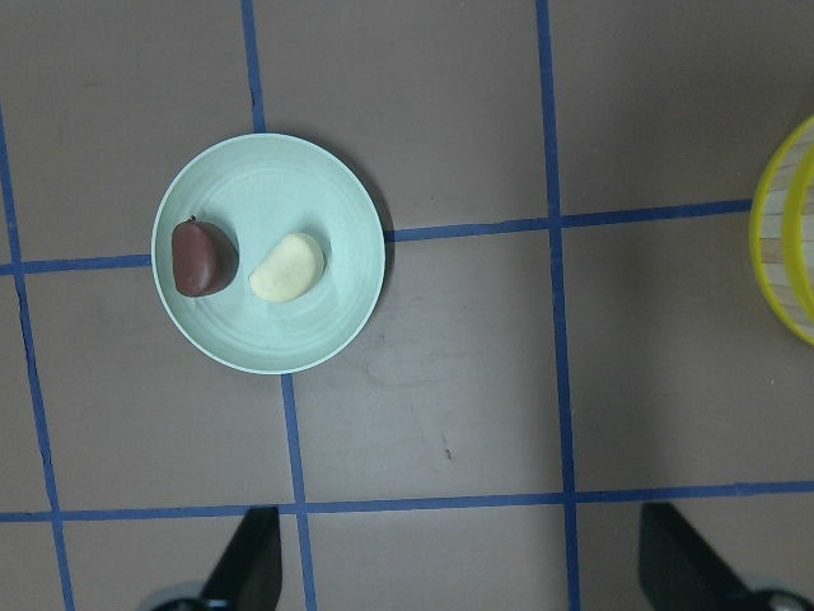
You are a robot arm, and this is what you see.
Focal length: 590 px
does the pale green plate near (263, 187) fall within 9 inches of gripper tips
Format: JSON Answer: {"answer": false}
